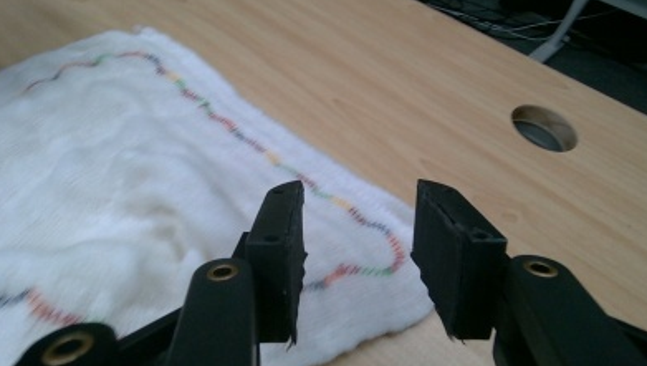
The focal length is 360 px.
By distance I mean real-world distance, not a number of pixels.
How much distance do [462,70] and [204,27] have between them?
0.713 ft

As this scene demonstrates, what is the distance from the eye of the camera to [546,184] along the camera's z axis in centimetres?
23.1

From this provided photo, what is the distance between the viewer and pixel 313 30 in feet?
1.021

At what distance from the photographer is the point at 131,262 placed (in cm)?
15.9

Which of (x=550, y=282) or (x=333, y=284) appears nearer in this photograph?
(x=550, y=282)

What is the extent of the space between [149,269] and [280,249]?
11.5 centimetres

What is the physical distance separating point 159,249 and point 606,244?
0.805 feet

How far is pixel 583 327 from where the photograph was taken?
0.052 meters

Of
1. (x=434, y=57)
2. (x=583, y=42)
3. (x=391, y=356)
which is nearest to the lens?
(x=391, y=356)

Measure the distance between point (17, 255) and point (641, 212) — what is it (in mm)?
338

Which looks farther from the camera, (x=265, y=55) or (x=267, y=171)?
(x=265, y=55)

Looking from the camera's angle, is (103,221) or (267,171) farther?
(267,171)

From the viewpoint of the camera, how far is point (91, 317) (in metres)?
0.143

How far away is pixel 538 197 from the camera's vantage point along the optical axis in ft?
0.732

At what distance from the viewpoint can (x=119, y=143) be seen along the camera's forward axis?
0.213 meters

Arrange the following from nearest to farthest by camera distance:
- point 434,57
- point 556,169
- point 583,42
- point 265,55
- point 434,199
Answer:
point 434,199, point 556,169, point 265,55, point 434,57, point 583,42

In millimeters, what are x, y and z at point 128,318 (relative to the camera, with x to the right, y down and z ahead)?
(-79, 55, 145)

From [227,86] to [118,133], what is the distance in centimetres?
7.6

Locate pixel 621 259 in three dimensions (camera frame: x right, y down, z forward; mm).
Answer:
(171, 44, 202)

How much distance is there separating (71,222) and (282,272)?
15.2cm

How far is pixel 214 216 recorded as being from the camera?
185 millimetres

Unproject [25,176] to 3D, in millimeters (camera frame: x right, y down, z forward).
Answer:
(-158, -4, 193)

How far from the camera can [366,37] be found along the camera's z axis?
0.315m
